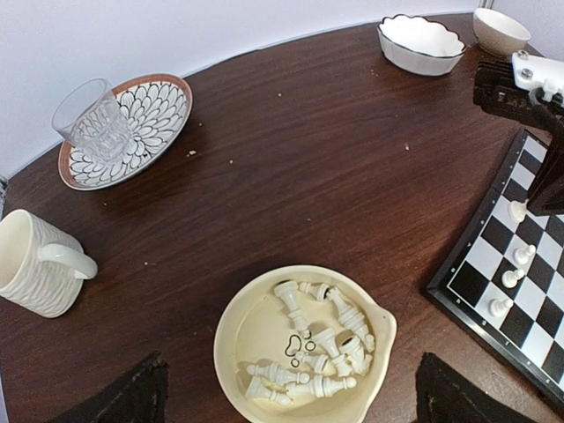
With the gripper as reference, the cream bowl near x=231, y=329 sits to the left.
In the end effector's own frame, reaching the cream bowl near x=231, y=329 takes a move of 4.8 cm to the left, 8.1 cm down and 10.0 cm forward.
